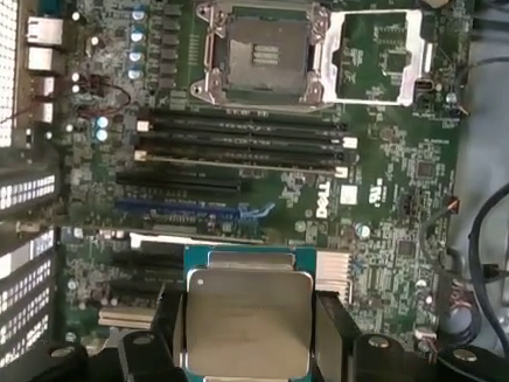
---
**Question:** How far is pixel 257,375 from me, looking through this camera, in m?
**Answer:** 0.164

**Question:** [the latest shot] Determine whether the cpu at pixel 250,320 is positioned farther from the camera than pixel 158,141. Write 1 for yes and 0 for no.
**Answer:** 0

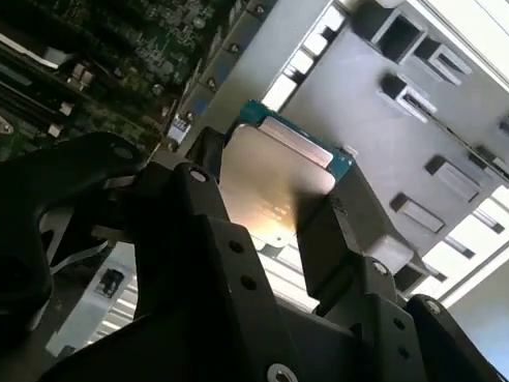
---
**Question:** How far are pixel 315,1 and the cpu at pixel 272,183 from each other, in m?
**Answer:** 0.068

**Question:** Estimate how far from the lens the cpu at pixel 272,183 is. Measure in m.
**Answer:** 0.141

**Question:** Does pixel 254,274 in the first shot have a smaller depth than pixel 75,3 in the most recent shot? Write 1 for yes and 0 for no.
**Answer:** 1

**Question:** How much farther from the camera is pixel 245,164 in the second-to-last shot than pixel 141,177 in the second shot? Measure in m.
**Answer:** 0.225

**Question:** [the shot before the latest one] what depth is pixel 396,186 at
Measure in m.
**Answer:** 0.345

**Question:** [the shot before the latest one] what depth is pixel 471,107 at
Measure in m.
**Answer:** 0.355

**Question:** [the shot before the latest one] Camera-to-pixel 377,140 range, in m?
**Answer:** 0.340

